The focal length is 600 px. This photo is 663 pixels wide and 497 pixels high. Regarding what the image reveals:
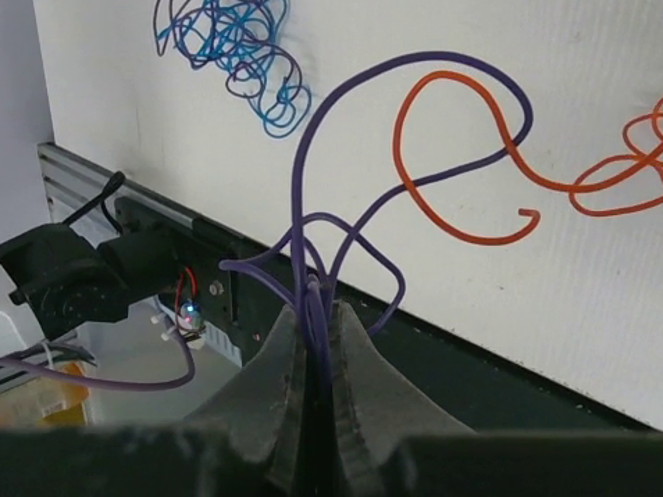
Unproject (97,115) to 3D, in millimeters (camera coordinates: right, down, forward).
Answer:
(-242, -138, 607)

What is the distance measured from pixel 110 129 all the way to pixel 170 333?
0.217 m

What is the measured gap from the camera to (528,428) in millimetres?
343

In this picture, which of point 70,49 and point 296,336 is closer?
point 296,336

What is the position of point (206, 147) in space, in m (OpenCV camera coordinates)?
(-0.104, -0.084, 0.487)

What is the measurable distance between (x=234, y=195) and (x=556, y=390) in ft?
0.921

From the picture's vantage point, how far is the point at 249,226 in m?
0.479

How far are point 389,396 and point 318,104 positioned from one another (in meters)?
0.317

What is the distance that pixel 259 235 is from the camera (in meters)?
0.472

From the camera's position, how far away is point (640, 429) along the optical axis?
0.976ft

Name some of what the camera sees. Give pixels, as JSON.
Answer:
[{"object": "dark purple-black cable", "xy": [398, 63]}]

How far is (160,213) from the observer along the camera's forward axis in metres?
0.568

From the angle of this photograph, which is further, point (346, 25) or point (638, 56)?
point (346, 25)

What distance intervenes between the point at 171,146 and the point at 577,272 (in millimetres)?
364

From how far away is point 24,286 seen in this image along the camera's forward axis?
46.8cm

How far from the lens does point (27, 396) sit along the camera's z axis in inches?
33.74

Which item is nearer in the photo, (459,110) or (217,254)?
(459,110)

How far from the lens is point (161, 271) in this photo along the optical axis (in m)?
0.548
